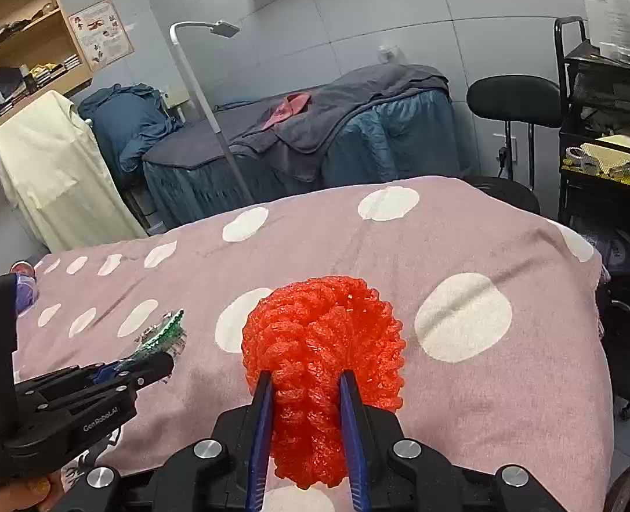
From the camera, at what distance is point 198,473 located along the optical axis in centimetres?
6.3

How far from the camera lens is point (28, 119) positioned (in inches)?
44.60

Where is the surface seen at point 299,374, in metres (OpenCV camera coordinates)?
(-0.005, 0.037, 0.108)

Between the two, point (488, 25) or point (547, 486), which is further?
point (488, 25)

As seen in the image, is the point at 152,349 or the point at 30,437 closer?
the point at 30,437

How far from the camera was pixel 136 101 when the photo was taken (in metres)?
2.144

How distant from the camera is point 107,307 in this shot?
0.490 m

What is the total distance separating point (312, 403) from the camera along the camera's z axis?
0.106 meters

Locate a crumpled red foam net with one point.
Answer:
(325, 343)

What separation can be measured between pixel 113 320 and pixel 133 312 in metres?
0.041

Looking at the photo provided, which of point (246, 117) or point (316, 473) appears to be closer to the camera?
point (316, 473)

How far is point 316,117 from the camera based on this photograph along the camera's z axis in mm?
791

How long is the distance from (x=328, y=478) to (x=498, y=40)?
3.844 feet

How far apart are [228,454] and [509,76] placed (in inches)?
40.36

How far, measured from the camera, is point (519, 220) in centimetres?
28.1

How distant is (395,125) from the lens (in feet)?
2.718

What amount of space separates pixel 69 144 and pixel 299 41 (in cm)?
110.3

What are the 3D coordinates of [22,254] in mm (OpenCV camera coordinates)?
(-1667, -64, 1542)
